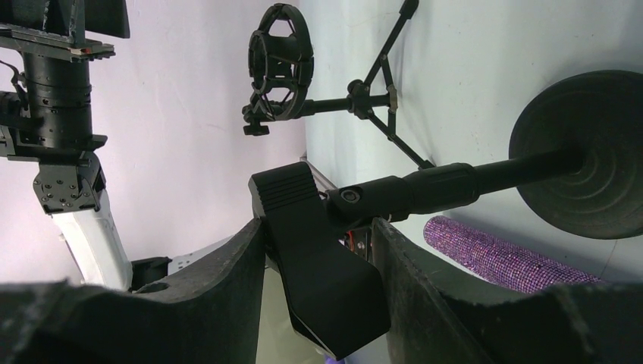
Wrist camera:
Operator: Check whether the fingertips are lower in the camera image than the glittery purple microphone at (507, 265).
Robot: No
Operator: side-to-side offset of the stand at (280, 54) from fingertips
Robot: Left 3.4 centimetres
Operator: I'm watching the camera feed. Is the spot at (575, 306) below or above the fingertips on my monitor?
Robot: Below
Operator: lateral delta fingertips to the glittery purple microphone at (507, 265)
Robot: Right 14.7 centimetres
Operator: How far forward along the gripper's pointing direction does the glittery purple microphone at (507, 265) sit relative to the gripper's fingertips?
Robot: Approx. 3.3 centimetres
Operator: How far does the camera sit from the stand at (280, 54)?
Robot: Approx. 25.5 centimetres
